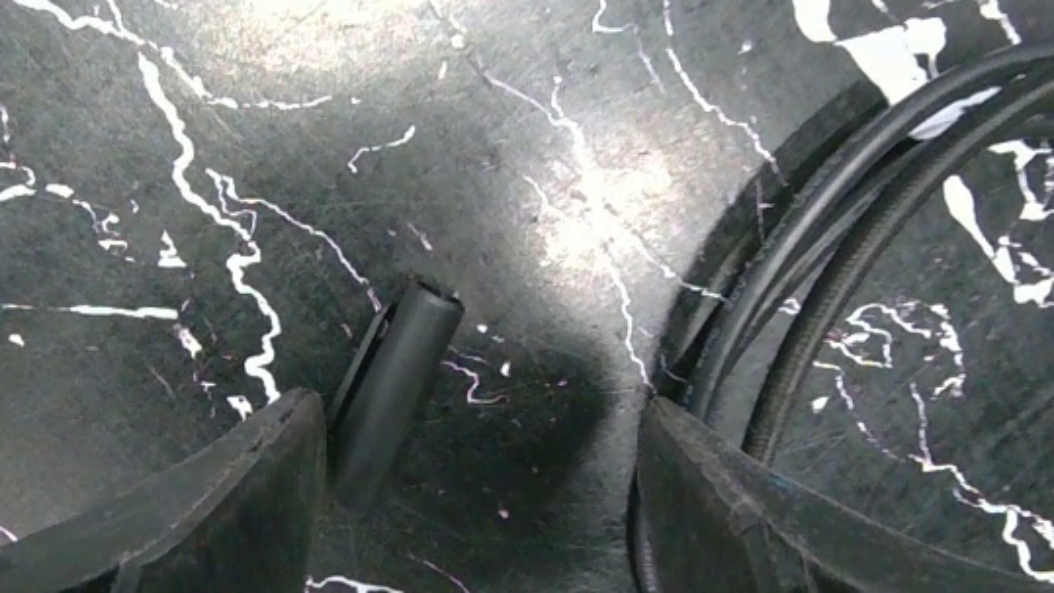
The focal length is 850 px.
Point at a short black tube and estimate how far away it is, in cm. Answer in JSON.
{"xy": [394, 359], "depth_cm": 14.9}
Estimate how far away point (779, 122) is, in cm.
15.7
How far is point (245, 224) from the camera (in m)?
0.145
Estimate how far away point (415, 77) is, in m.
0.144
